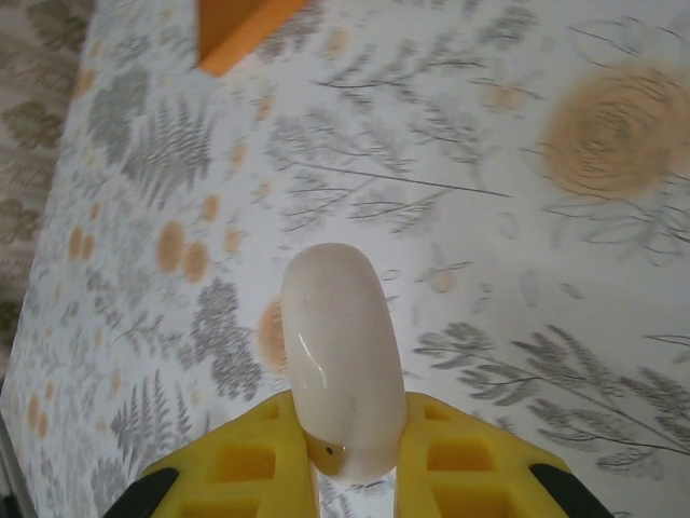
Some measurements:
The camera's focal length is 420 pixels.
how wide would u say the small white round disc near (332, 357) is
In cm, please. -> 2.0 cm
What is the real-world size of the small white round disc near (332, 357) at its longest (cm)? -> 4.5 cm
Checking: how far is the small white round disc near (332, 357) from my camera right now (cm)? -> 7.1 cm
